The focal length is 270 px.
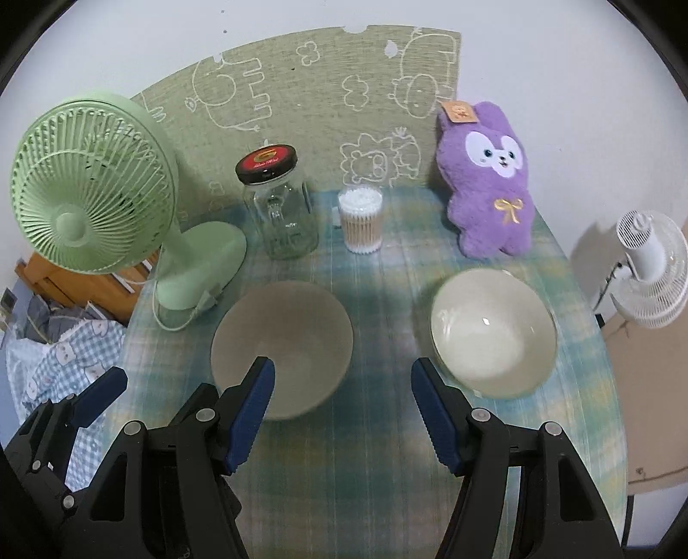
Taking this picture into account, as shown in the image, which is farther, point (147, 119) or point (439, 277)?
point (439, 277)

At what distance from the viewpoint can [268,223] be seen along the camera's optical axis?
11.17 inches

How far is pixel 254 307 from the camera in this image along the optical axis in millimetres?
241

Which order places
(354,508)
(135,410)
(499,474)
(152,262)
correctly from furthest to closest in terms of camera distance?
(152,262), (135,410), (354,508), (499,474)

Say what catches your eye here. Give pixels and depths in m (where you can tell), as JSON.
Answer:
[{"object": "plaid-covered table", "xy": [366, 452], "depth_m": 0.211}, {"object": "grey bowl", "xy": [281, 340], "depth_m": 0.250}, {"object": "white fan", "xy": [649, 267]}, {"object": "glossy white bowl", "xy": [495, 331], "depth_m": 0.238}]

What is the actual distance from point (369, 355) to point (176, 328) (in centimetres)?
25.9

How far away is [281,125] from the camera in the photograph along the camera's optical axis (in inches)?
12.52

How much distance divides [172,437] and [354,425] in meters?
0.194

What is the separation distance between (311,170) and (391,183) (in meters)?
0.133

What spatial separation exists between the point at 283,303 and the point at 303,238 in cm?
11.6

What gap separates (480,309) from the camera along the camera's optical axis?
0.779 ft

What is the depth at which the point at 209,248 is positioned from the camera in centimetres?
36.1

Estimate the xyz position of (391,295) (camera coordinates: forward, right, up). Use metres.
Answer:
(0.306, 0.057, -0.001)

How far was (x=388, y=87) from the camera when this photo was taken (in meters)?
0.272

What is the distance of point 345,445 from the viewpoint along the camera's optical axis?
21.7 centimetres

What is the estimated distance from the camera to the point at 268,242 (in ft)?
1.068

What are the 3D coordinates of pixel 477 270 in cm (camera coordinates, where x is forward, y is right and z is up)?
(22.8, 12.9, 2.3)

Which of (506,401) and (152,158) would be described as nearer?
(152,158)
